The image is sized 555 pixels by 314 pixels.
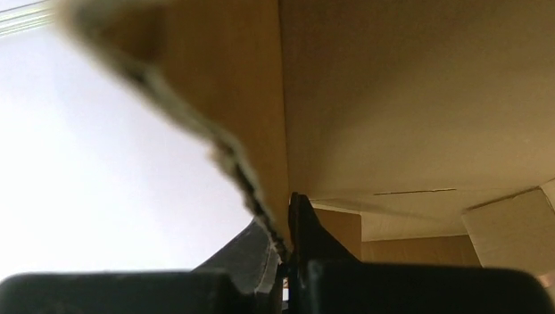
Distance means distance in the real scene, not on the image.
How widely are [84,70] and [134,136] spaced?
16.8cm

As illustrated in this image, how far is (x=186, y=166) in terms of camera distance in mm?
759

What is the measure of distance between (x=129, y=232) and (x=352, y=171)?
0.656 m

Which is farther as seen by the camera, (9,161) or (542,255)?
(9,161)

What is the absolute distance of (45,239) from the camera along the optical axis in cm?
73.9

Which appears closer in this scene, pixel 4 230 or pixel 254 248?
pixel 254 248

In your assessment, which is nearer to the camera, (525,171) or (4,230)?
(525,171)

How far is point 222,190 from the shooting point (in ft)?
2.484

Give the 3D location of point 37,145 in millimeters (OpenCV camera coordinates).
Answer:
(-469, -22, 754)

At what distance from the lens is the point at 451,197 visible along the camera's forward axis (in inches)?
9.70

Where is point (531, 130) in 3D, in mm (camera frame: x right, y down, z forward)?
(117, -12, 171)

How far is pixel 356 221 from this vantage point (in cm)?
25.7

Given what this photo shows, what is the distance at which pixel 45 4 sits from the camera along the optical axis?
748 millimetres

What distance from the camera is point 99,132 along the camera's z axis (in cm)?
76.0

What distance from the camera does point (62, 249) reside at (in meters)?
0.738

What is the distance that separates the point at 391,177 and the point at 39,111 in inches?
30.48

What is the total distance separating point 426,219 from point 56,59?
775 millimetres
